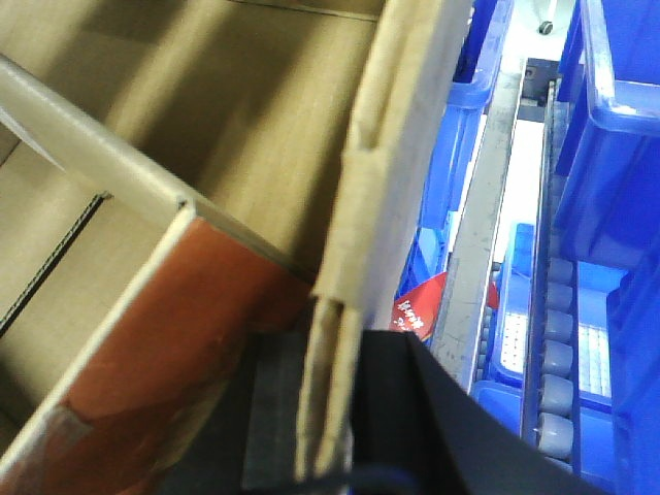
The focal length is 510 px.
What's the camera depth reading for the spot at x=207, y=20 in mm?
336 mm.
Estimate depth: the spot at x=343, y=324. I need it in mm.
83 mm or so.
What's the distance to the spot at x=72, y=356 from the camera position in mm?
About 264 mm.
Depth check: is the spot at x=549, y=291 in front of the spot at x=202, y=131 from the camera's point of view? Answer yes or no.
No.
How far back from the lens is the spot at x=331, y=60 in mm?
305 mm or so.
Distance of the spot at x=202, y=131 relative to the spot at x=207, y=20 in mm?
Roughly 87 mm.
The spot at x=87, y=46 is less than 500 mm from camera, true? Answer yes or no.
Yes.
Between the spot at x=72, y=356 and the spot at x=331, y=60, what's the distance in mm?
Roughly 217 mm.
